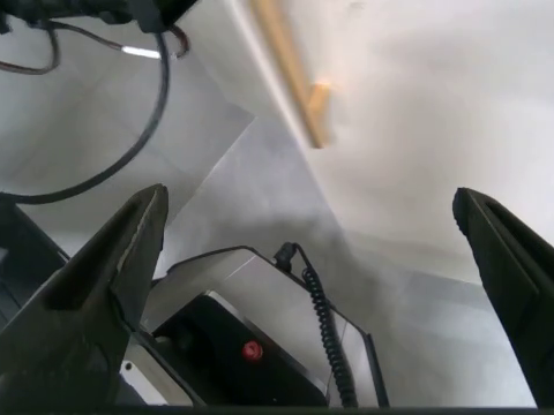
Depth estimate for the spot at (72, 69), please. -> ~23.8 inches
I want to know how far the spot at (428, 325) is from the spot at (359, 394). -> ~9.9 inches
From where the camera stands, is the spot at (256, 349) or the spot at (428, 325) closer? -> the spot at (256, 349)
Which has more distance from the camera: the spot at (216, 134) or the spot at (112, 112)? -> the spot at (216, 134)
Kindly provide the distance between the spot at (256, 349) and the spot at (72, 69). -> ~21.1 inches
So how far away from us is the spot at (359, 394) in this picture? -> ~21.6 inches
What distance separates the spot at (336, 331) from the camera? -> ~23.0 inches
